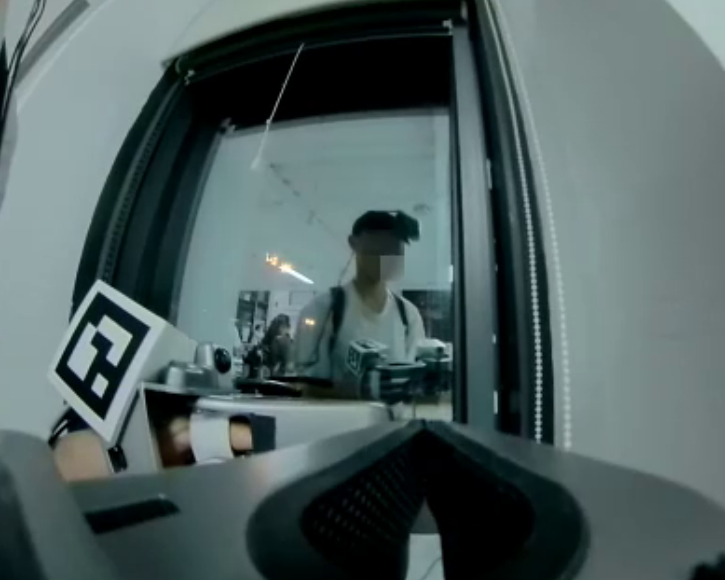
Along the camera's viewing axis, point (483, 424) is 0.26 m out.
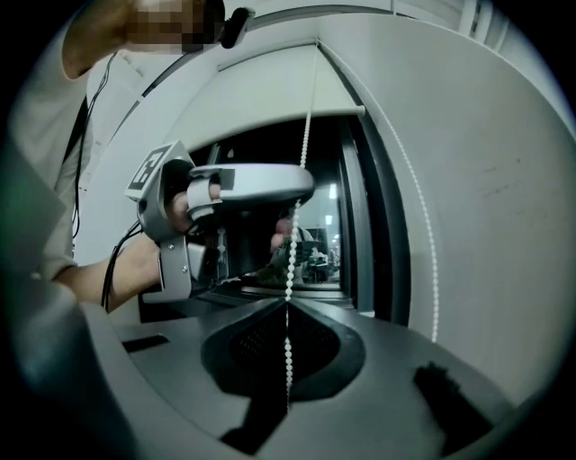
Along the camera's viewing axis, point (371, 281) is 0.21 m out.
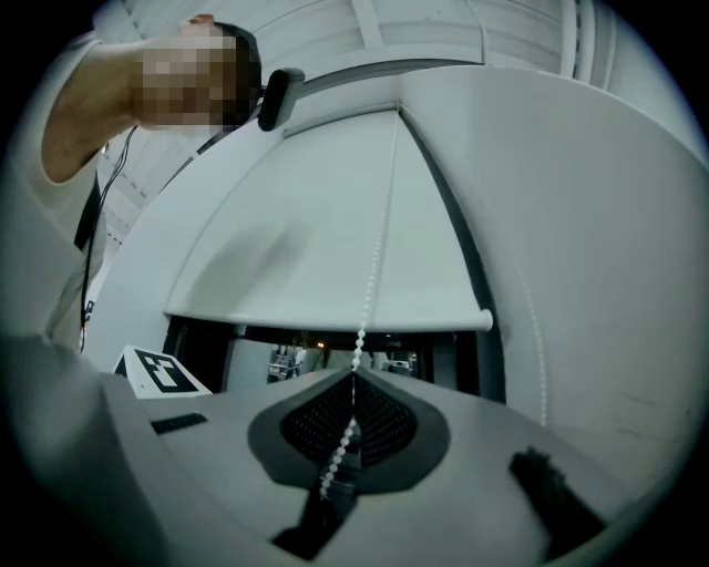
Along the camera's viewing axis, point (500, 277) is 0.17 m out.
